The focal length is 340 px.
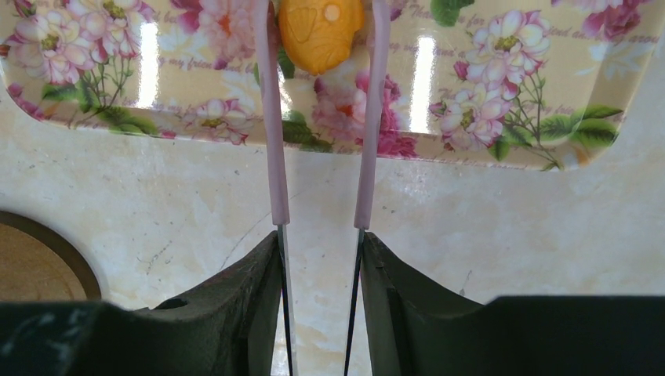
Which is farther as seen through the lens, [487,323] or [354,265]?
[354,265]

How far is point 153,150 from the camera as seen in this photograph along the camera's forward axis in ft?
0.614

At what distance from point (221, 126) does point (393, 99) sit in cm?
8.8

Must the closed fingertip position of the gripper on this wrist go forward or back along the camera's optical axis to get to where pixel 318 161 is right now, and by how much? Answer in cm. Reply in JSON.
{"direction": "forward", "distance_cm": 3.9}

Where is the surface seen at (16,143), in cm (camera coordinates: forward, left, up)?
(18.7, 17.7, 2.6)

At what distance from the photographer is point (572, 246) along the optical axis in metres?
0.204

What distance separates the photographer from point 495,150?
174 millimetres

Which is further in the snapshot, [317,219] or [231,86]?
[317,219]

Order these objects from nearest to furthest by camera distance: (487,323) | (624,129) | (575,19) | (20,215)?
(487,323)
(575,19)
(624,129)
(20,215)

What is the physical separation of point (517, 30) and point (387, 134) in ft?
0.252

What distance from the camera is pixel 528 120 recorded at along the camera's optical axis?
0.175 meters

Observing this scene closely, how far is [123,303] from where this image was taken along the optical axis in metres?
0.227

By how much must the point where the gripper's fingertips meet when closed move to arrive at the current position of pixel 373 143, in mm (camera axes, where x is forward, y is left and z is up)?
(8, -23, 42)

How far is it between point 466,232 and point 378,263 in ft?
0.392

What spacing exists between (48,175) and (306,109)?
0.156 metres

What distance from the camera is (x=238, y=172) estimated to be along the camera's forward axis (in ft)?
0.626

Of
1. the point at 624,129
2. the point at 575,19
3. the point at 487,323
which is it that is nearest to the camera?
the point at 487,323

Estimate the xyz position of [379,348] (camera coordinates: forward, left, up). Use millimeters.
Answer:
(94, -13, -44)

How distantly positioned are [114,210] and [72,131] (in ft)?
0.162

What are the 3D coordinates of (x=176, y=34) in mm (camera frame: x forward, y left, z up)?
(162, 75, 75)

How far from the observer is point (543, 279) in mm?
213

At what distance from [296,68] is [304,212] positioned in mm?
80

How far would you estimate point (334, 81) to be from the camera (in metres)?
0.168

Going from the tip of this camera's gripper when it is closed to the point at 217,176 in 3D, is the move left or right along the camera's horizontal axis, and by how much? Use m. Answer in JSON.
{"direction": "left", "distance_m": 0.061}

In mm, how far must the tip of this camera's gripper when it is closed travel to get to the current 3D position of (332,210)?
50

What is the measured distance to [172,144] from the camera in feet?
0.609

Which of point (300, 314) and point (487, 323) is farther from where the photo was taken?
point (300, 314)
